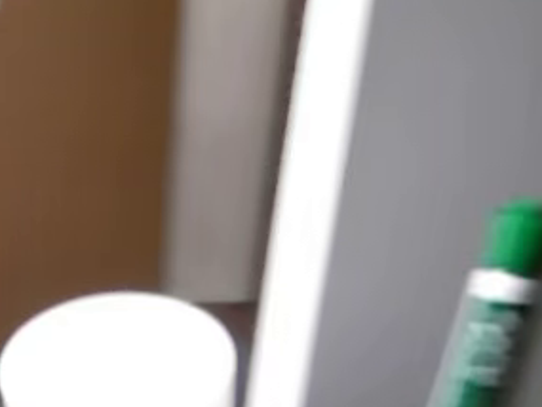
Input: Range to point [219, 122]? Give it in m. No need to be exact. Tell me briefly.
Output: Around 0.70 m.
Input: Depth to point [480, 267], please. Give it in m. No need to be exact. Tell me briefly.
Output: Estimated at 0.30 m.
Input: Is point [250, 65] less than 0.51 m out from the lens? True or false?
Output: False.
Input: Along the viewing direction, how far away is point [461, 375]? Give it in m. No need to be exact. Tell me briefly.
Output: About 0.28 m.
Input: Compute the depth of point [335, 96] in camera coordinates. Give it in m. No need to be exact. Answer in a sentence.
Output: I'd estimate 0.39 m.
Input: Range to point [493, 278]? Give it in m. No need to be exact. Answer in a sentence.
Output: Point [493, 278] sits about 0.27 m away.
